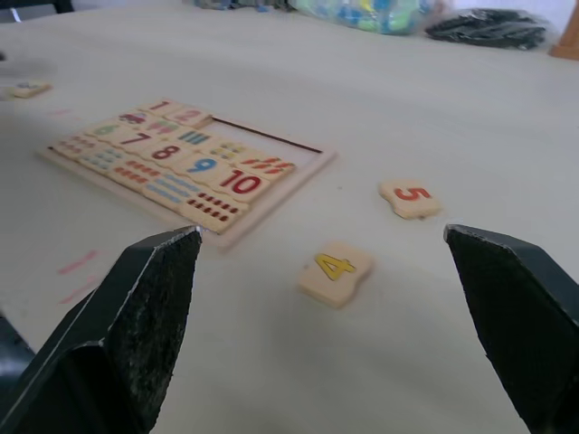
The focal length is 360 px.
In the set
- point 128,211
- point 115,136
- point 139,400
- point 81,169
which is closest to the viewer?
point 139,400

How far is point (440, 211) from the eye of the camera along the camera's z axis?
223mm

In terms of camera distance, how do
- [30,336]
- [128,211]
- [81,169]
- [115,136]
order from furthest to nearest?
[115,136] > [81,169] > [128,211] > [30,336]

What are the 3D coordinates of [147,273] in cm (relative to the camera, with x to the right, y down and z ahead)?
(-2.8, 1.2, 6.9)

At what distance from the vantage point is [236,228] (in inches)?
8.31

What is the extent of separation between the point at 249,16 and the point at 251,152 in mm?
569

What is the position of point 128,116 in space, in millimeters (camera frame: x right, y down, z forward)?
(-150, -89, 330)

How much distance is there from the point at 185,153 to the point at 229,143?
3.7 cm

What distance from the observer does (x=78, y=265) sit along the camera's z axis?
18.9cm

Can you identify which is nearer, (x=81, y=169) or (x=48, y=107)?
(x=81, y=169)

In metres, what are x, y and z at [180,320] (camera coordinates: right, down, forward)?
(-0.026, 0.026, 0.084)

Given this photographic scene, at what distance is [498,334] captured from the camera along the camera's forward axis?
0.076m

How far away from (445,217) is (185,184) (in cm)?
17.1

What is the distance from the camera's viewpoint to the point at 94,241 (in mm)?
204

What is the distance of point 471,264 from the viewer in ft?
0.288

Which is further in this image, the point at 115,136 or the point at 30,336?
the point at 115,136

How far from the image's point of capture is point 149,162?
26.5cm

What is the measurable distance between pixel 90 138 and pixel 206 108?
10.9 cm

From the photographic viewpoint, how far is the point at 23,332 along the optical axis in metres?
0.157

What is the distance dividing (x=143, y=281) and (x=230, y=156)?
0.212 metres

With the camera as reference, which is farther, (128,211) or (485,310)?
(128,211)

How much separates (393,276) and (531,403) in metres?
0.116

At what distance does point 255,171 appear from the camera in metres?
0.253
